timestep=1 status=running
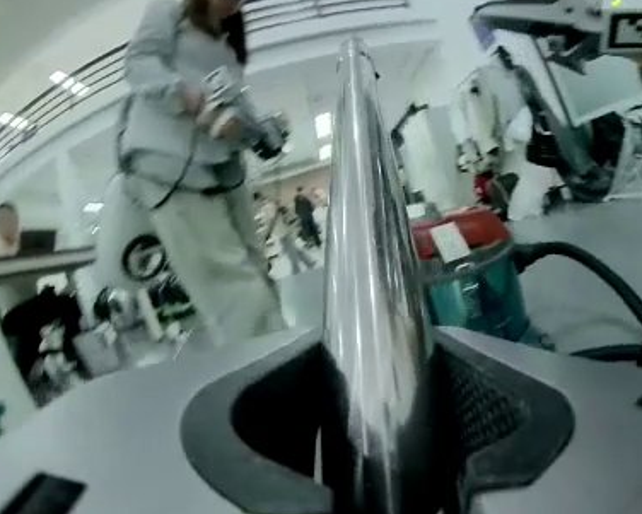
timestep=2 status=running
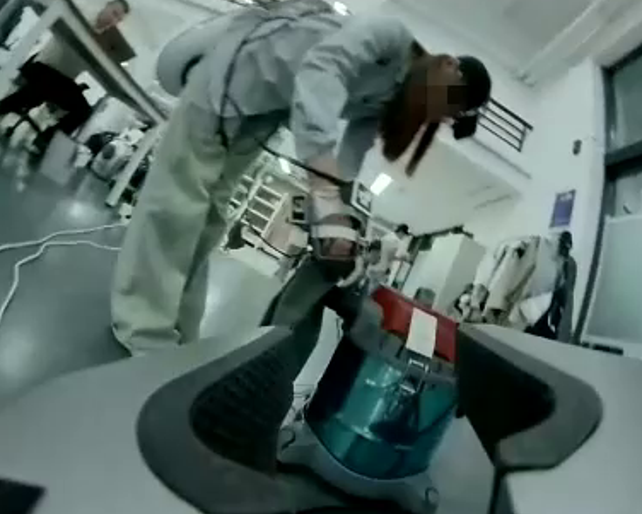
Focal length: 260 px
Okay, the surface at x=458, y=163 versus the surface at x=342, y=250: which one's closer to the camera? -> The surface at x=342, y=250.
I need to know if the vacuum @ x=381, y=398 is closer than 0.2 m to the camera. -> Nope.
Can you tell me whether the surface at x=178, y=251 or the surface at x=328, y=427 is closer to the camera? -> The surface at x=328, y=427.
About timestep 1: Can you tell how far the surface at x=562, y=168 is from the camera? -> Around 1.44 m.
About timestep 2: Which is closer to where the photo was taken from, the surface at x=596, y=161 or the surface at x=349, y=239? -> The surface at x=349, y=239.
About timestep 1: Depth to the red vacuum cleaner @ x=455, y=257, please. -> Around 0.47 m.
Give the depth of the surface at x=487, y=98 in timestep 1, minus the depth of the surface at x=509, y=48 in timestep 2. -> -1.16 m.
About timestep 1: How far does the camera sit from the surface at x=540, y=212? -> Around 1.65 m.
